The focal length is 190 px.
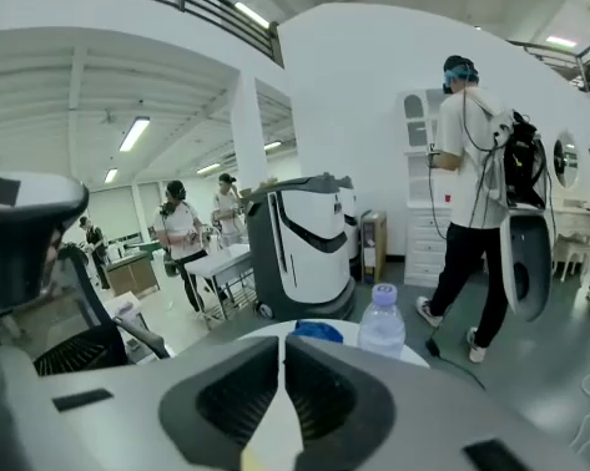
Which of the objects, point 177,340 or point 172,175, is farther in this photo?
point 172,175

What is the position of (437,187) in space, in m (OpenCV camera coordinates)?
(1.389, -0.475, 1.583)

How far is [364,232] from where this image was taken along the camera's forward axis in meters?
1.611

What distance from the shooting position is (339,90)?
1.890 metres

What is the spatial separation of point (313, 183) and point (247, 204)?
497 millimetres

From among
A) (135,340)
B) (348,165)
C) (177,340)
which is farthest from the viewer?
(348,165)

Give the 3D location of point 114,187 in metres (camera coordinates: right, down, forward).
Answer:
(-5.033, -1.412, 3.882)

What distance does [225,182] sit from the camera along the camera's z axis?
231.1 cm

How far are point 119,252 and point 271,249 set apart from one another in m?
3.362

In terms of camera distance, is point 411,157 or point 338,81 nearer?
point 411,157

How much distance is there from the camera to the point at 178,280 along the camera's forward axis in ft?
9.985

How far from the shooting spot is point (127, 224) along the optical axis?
4.243 metres

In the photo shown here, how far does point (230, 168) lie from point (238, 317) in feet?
14.643

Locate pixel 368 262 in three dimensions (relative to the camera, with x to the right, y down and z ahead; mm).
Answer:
(675, 242, 1657)

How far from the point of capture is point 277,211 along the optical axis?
117.6cm

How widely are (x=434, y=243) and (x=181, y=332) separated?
8.581ft

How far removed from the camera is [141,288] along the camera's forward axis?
8.053 feet

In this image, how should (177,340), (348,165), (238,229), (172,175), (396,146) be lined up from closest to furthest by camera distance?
1. (177,340)
2. (396,146)
3. (348,165)
4. (238,229)
5. (172,175)

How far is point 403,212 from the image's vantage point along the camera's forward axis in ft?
6.300

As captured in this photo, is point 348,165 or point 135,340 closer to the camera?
point 135,340

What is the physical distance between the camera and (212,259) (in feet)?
5.286

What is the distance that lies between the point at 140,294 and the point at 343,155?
3.670 metres

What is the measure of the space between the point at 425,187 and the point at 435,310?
1147 mm
